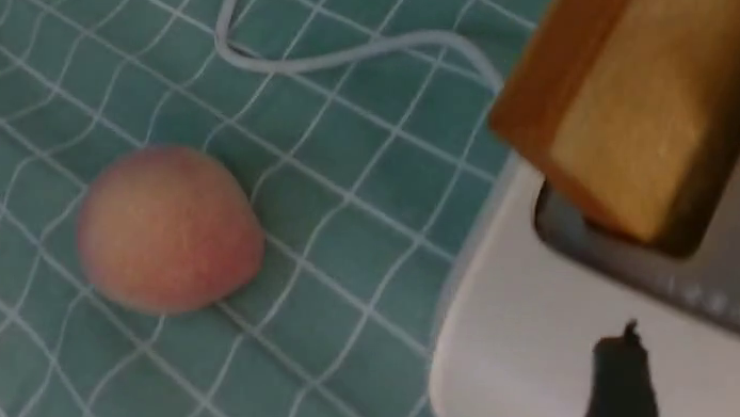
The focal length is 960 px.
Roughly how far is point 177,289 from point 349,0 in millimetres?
187

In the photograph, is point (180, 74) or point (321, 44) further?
point (180, 74)

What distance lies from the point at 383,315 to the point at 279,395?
60 mm

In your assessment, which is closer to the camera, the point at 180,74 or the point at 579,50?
the point at 579,50

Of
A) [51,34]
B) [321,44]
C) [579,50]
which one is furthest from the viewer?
[51,34]

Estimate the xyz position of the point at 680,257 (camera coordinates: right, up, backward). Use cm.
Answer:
(7.3, -1.2, -22.3)

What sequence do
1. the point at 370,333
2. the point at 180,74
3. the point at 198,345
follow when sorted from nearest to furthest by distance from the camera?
the point at 370,333
the point at 198,345
the point at 180,74

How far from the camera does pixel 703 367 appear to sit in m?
0.20

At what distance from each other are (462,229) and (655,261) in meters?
0.23

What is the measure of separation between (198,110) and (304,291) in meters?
0.15

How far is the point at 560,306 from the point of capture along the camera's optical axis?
8.87 inches

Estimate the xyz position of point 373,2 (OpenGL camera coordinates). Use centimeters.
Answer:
(0.2, 11.3, -53.3)

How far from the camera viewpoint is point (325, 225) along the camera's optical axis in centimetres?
48.7

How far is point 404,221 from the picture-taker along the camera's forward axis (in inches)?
18.25

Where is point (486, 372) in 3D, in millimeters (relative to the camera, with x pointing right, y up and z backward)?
(28, -39, -230)

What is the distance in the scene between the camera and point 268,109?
543 mm

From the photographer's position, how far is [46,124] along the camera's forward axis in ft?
2.07

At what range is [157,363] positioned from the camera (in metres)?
0.50

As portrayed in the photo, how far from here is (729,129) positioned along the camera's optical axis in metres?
0.23

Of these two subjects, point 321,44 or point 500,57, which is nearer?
point 500,57

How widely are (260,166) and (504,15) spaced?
6.02 inches

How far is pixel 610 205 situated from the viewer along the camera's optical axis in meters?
0.21

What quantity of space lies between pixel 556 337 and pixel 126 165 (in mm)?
299
